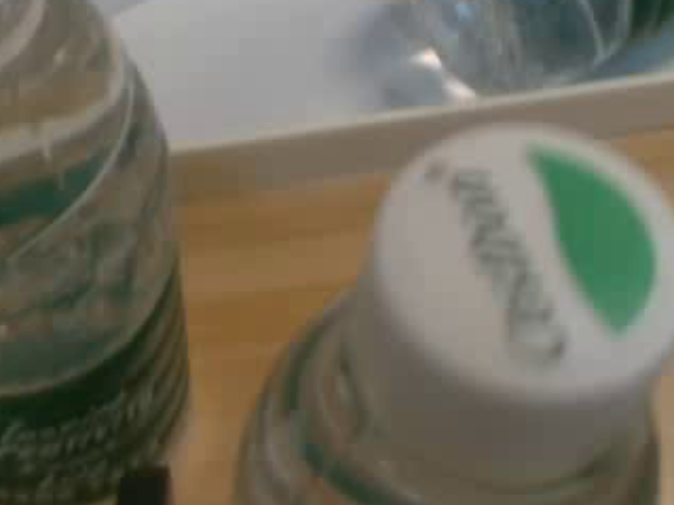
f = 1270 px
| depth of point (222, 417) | 31.7 cm |
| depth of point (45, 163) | 18.1 cm |
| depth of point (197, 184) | 34.6 cm |
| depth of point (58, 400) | 22.7 cm |
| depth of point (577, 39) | 35.3 cm |
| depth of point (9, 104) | 17.1 cm |
